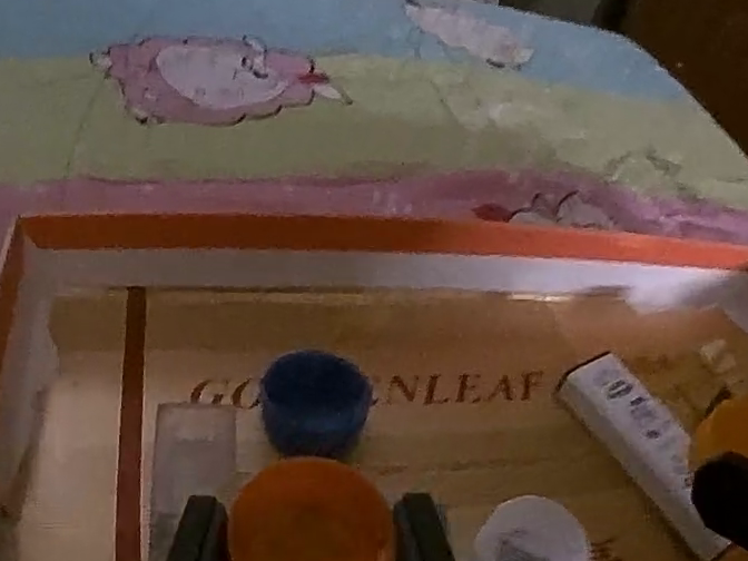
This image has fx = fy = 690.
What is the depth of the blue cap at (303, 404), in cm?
18.6
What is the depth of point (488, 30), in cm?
44.5
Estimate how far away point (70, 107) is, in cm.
30.1
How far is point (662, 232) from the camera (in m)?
0.302
